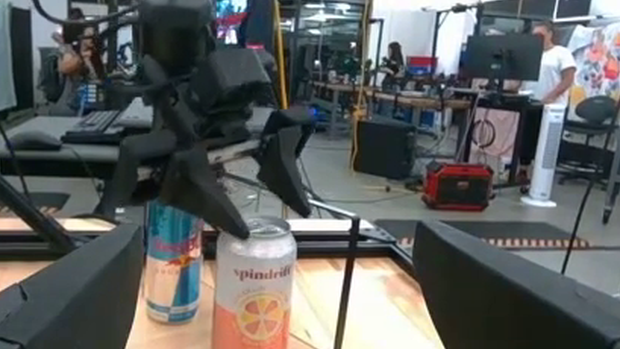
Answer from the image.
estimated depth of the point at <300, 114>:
453 mm
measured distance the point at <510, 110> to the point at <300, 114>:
4648 mm
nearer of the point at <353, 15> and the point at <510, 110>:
the point at <510, 110>
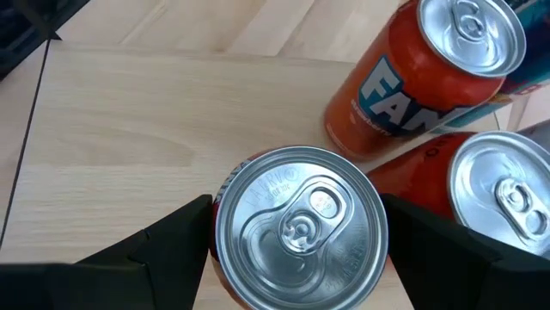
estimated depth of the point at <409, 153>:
136 mm
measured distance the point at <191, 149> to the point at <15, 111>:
171 mm
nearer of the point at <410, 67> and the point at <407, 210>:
the point at <407, 210>
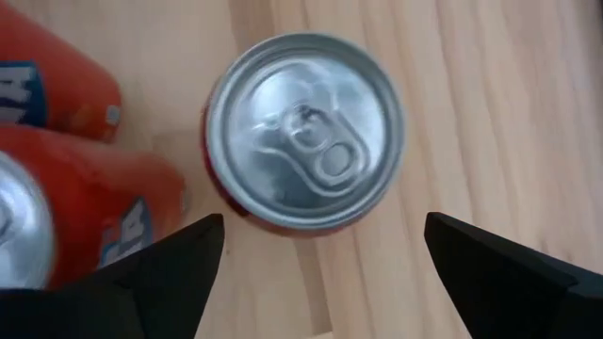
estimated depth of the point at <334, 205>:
83 mm
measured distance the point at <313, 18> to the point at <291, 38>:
150 mm
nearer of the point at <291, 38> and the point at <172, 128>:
the point at <291, 38>
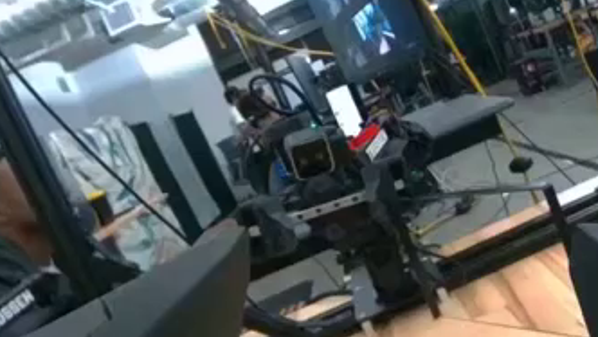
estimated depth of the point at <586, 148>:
3927 mm
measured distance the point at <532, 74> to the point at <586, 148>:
1485 mm
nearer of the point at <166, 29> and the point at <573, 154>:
the point at <573, 154>
